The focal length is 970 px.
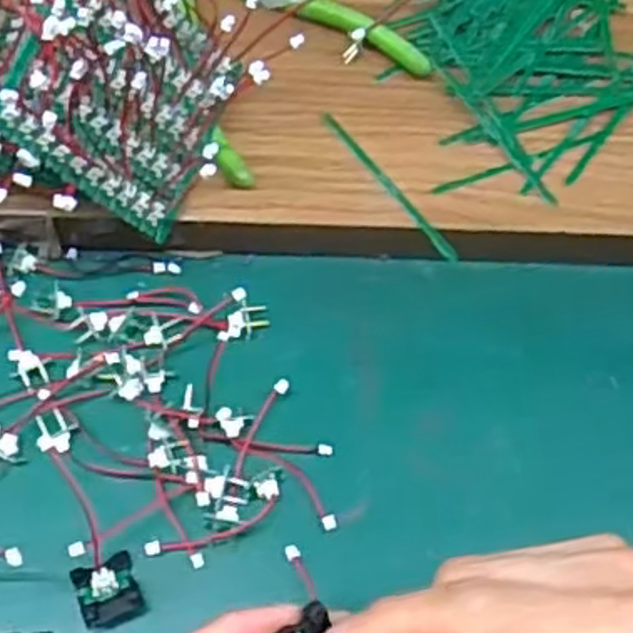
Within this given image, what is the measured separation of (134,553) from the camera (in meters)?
0.349

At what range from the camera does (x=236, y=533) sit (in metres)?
0.354

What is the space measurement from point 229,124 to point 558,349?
0.166 meters

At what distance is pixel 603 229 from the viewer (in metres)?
0.398

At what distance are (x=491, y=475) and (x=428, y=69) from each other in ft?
0.579

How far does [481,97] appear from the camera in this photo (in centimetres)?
41.3

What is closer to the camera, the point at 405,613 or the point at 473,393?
the point at 405,613

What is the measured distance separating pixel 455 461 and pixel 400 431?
2.4 centimetres

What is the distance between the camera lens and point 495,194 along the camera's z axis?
398mm

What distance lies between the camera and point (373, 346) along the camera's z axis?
39.1 centimetres

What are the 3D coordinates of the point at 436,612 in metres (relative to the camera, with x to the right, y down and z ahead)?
(0.032, 0.077, 0.257)

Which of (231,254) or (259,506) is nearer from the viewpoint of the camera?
(259,506)

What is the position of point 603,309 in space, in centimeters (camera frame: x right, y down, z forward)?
(12.1, -0.3, 40.7)

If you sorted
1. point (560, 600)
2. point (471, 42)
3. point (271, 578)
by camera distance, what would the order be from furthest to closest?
point (471, 42)
point (271, 578)
point (560, 600)

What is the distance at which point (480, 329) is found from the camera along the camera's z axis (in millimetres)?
397

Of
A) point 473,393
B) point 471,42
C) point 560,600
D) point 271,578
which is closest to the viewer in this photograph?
point 560,600

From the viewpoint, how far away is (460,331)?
396 millimetres

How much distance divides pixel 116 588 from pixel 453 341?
16.0 cm

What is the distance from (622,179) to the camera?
0.405 m

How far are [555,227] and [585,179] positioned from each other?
0.089 ft

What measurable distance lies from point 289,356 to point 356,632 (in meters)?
0.141

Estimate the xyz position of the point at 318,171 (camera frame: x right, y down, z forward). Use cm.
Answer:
(0.1, -6.1, 40.1)

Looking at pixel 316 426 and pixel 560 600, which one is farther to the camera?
pixel 316 426
